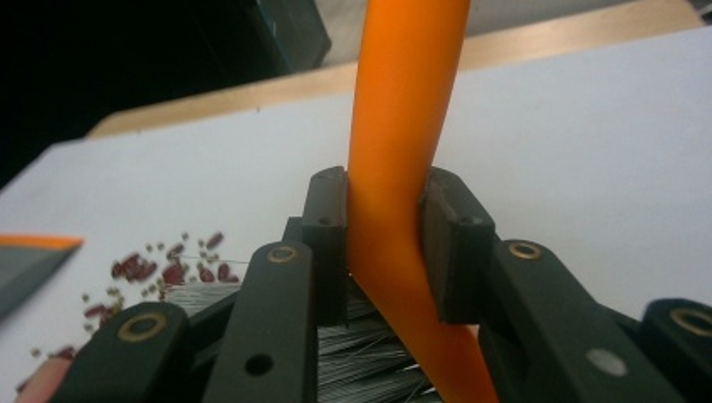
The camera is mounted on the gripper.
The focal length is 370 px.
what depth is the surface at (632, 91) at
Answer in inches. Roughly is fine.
approximately 9 inches
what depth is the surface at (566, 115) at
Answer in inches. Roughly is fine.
approximately 10 inches
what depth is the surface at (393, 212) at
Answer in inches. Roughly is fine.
approximately 3 inches
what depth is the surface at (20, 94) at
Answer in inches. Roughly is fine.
approximately 41 inches
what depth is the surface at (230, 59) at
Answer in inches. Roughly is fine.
approximately 56 inches
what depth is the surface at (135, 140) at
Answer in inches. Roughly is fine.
approximately 19 inches
